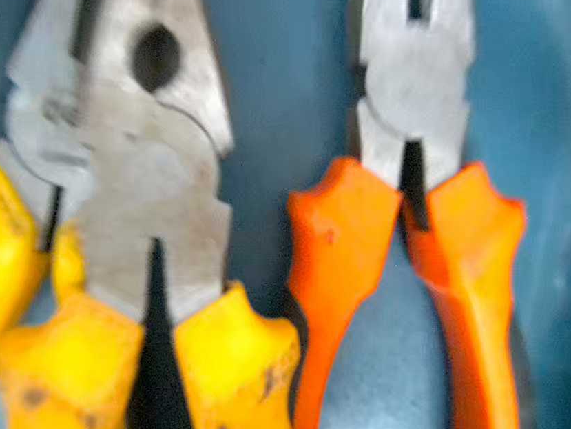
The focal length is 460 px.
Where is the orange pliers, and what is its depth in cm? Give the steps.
Pixel: (410, 22)
Endpoints: (293, 237), (519, 241)
Size in the image = sqrt((519 - 293)**2 + (241 - 237)**2) = 226 px
Actual size ~ 4.4 cm
Depth = focal length * actual size / size in the image = 460 * 4.4 / 226 = 9.0 cm
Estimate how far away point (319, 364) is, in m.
0.09
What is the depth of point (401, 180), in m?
0.09
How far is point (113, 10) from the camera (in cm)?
8.3
